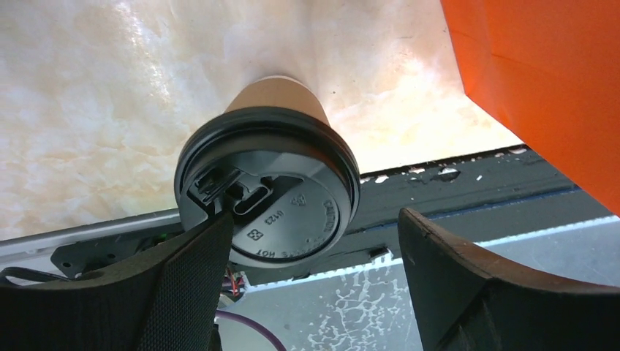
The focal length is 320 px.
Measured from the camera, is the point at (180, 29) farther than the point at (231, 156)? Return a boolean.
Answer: true
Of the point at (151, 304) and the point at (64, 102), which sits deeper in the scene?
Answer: Comparing how far the point at (151, 304) and the point at (64, 102) are from the camera, the farther is the point at (64, 102).
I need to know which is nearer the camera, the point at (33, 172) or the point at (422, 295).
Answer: Checking the point at (33, 172) against the point at (422, 295), the one with less depth is the point at (422, 295).
